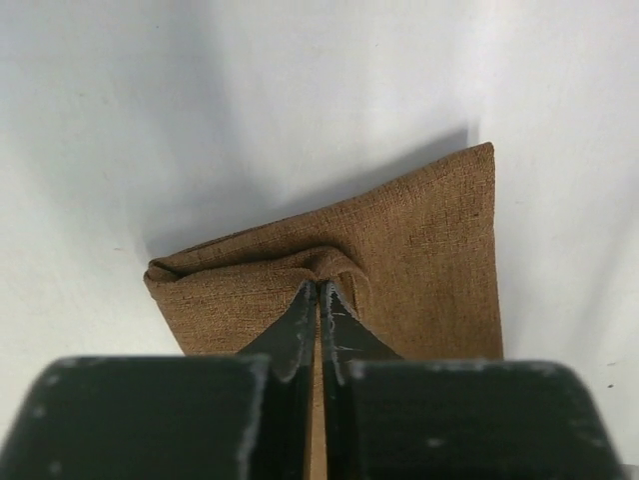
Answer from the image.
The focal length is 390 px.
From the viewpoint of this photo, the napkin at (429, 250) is 6.8 in away.
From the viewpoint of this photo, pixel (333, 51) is 5.4 in away.
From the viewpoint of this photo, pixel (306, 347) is 3.4 in away.
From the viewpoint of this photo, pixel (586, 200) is 7.7 in away.
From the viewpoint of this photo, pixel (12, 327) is 6.5 in away.
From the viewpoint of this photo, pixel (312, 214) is 6.3 in away.
